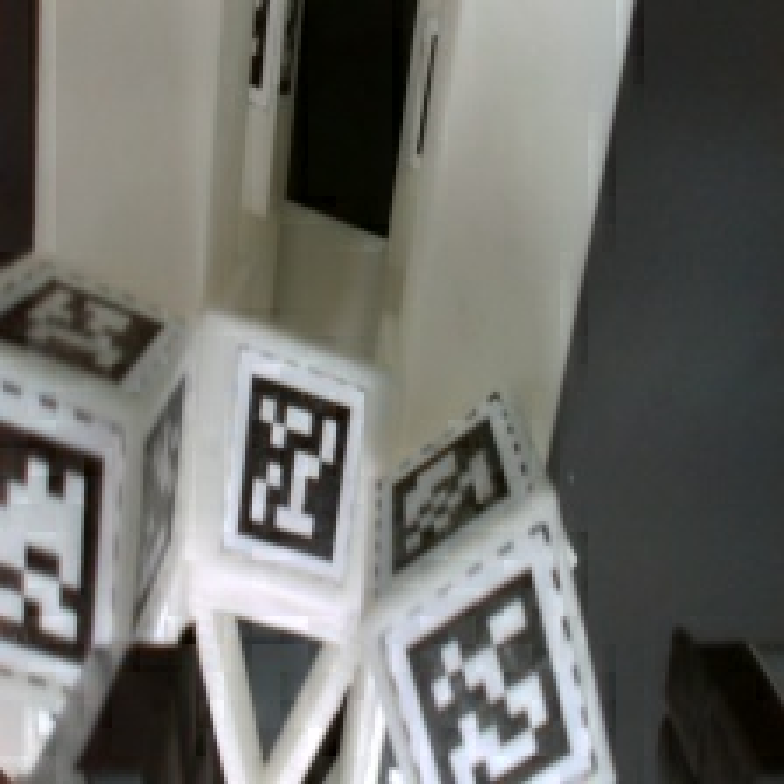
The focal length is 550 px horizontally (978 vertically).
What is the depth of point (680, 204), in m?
0.208
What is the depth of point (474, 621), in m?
0.081
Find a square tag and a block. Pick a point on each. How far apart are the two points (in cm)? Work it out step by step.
Square tag: pixel (299, 432), depth ≈ 10.9 cm
Block: pixel (484, 670), depth ≈ 8.3 cm
Gap across the image ≈ 3.7 cm
Depth gap = 10.9 − 8.3 = 2.6 cm
Total distance = √(gap across the image² + depth gap²) = √(3.7² + 2.6²) = 4.5 cm
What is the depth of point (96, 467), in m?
0.078
